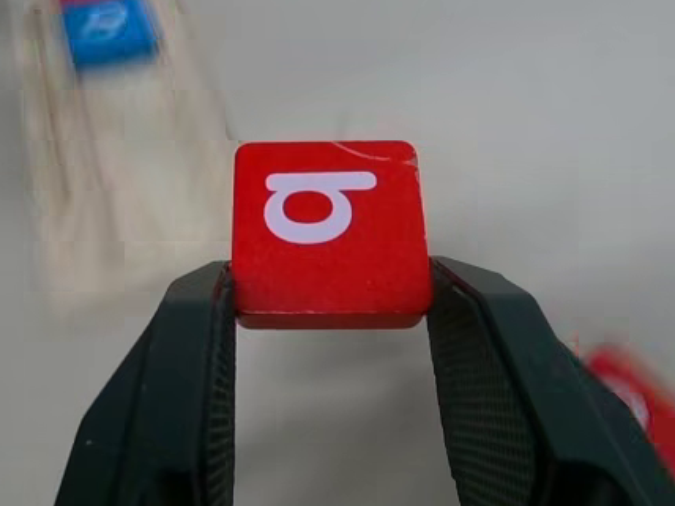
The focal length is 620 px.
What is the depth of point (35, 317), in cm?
17.5
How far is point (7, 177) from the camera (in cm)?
20.7
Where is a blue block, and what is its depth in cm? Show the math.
Pixel: (109, 30)
Edges: (66, 39), (151, 22)
Apparent span = √((151 − 66)² + (39 − 22)²) = 87 px
True span ≈ 3.2 cm
Depth = focal length × true span / apparent span = 620 × 3.2 / 87 = 22.8 cm
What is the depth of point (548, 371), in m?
0.07
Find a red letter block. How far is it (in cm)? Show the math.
Pixel: (330, 232)
Edges: (234, 235), (425, 235)
Apparent span = 425 − 234 = 191 px
True span ≈ 3.0 cm
Depth = focal length × true span / apparent span = 620 × 3.0 / 191 = 9.7 cm
